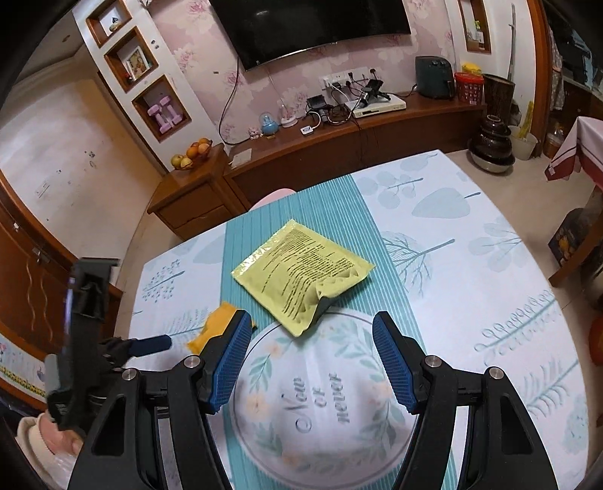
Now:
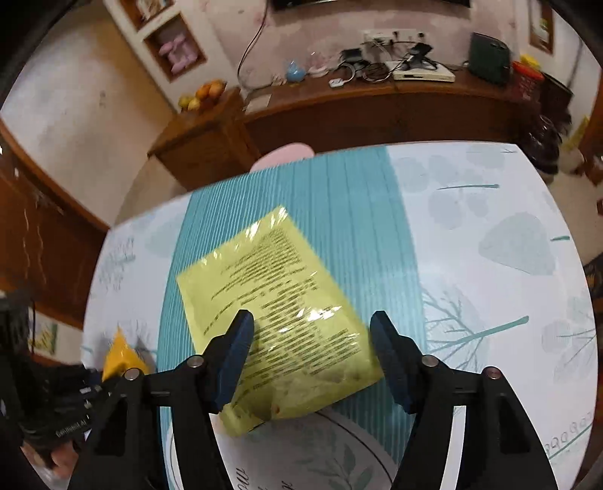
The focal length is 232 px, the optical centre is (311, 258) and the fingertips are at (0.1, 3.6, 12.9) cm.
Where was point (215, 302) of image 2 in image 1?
[267, 270]
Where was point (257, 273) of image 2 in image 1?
[289, 248]
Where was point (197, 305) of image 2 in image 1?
[253, 279]
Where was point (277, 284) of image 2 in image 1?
[303, 250]
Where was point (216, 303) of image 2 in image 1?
[267, 270]
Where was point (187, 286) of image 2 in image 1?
[242, 274]
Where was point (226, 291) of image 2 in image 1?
[272, 261]
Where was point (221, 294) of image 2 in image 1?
[269, 265]
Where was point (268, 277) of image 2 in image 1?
[297, 248]
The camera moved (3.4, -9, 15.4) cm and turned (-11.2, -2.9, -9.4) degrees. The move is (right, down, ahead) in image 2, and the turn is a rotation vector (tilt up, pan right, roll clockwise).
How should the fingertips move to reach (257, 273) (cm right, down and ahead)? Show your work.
Match in image 1: (289, 248)
Lens distortion: small
Corrected for the turn = (289, 248) rotated by (11.2, 2.9, 9.4) degrees = (306, 199)
Disparity in y = 199 - 273 = -74 px
Pixels from centre = 199 - 258 = -59 px
Depth = (focal length × move down - pixels from centre × move ahead) / disparity = (232 × (-9) - (-59) × 15.4) / (-74) = (-2088 - (-908.6)) / (-74) = -1179.4 / (-74) = 15.9 cm
Right of the camera = (x - centre x) × depth / focal length = (257 - 311) × 15.9 / 232 = -3.7 cm
Down from the camera = (y - centre y) × depth / focal length = (273 - 258) × 15.9 / 232 = 1.0 cm
Offset = (right, down, depth) - fingertips = (-3.7, 1.0, 15.9) - (0.1, 3.6, 12.9) = (-3.8, -2.6, 3.0) cm
Between the fingers? no
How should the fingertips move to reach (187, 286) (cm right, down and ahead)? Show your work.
Match in image 1: (242, 274)
Lens distortion: too large to triangulate
Depth by eye ≈ 17.4 cm
Right of the camera ≈ -10.4 cm
Down from the camera ≈ 2.4 cm
Offset = (right, down, depth) - fingertips = (-10.4, 2.4, 17.4) - (0.1, 3.6, 12.9) = (-10.5, -1.2, 4.5) cm
Between the fingers? no
